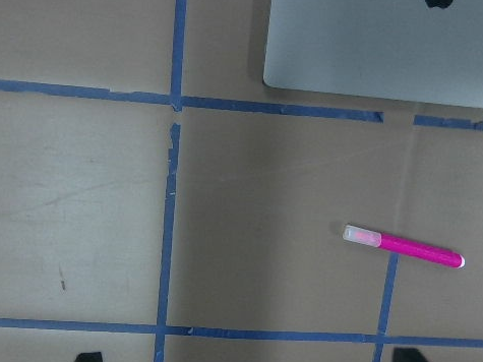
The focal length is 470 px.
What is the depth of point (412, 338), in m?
0.525
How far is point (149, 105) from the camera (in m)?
0.454
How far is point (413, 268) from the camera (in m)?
0.507
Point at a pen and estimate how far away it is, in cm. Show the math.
Position in the image: (403, 246)
Endpoints: (343, 231), (464, 262)
Size in the image = √((464 − 343)² + (262 − 231)²) = 125 px
True size ≈ 13.6 cm
Depth = focal length × true size / size in the image = 470 × 13.6 / 125 = 51.1 cm
